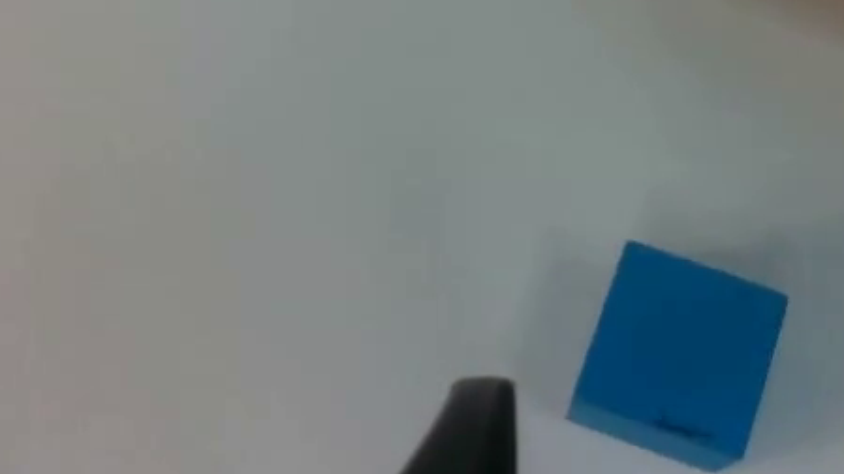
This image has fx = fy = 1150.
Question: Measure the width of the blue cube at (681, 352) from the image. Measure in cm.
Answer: 5 cm.

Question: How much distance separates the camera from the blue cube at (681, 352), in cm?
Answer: 32 cm.

